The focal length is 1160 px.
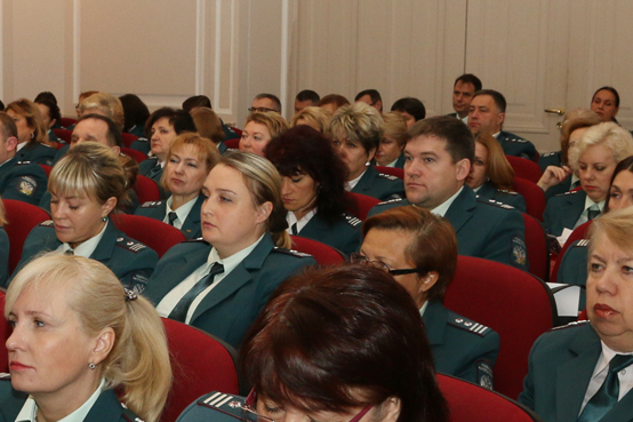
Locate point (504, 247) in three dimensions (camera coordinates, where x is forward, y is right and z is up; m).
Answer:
(4.03, 0.65, -0.13)

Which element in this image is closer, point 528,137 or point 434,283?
point 434,283

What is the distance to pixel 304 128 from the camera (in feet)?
14.0

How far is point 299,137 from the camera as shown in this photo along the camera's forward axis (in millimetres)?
4220

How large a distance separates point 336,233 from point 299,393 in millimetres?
2854

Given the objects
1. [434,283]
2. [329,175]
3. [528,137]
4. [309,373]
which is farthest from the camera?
[528,137]

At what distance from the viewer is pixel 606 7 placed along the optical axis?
8.49 m

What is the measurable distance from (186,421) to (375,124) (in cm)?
422

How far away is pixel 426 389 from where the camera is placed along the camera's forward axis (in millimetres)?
1506

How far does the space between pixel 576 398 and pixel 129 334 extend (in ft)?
2.81

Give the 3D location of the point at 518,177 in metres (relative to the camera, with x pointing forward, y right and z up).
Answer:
(6.30, 1.08, 0.17)

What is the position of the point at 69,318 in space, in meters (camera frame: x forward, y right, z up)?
(1.91, -0.41, -0.18)

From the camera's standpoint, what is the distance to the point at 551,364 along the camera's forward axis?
2.29 metres

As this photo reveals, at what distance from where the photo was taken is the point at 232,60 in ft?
33.0

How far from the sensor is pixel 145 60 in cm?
1081

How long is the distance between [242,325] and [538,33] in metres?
6.21

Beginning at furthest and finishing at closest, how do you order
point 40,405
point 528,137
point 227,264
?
point 528,137, point 227,264, point 40,405

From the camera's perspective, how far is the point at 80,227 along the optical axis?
3719 millimetres

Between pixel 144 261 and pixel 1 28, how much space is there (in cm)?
818

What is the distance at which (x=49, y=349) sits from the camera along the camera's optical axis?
1872mm

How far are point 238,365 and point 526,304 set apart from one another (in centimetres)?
120

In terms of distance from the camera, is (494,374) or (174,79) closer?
(494,374)

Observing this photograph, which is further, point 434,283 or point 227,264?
point 227,264
